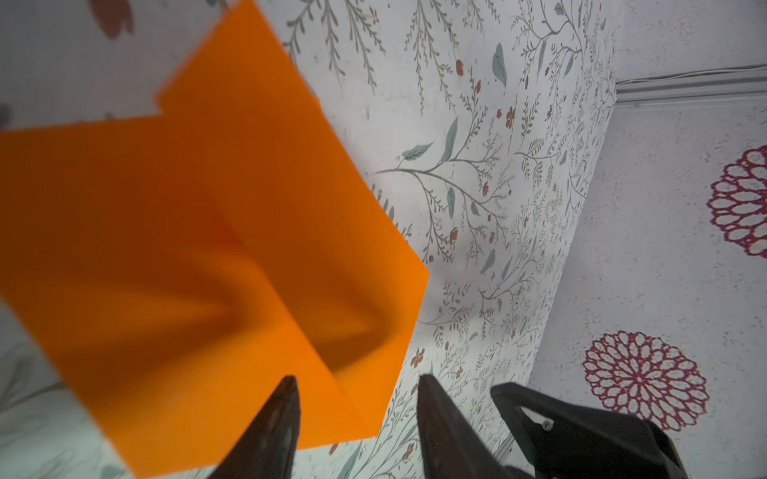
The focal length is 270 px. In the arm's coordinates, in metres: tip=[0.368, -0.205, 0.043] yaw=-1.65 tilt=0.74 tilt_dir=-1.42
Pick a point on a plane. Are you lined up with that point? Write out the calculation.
Plane: at (216, 248)
Spot straight below the gripper: (299, 335)
Gap right in the picture ≈ -0.028 m
Gap up in the picture ≈ 0.046 m
Picture right, in the arm's axes = (cos(yaw), sin(yaw)) = (cos(-1.65), sin(-1.65)) = (-0.079, -0.997)
Picture up, in the arm's axes = (-sin(yaw), cos(yaw)) = (0.997, -0.079)
Move = gap right × picture right + gap up × picture up = -0.028 × (-0.079, -0.997) + 0.046 × (0.997, -0.079) = (0.048, 0.024) m
New position = tip + move = (0.368, -0.205) + (0.048, 0.024) = (0.416, -0.181) m
Length of the move = √(0.048² + 0.024²) = 0.054 m
Lined up (within 0.02 m)? 0.054 ≥ 0.02, so no
